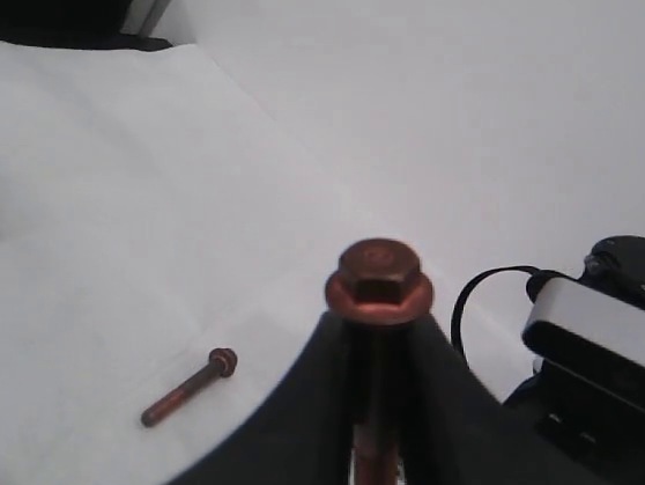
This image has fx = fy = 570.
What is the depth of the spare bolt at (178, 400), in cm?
36.3
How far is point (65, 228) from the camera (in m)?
0.384
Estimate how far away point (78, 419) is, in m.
0.294
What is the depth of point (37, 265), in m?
0.348
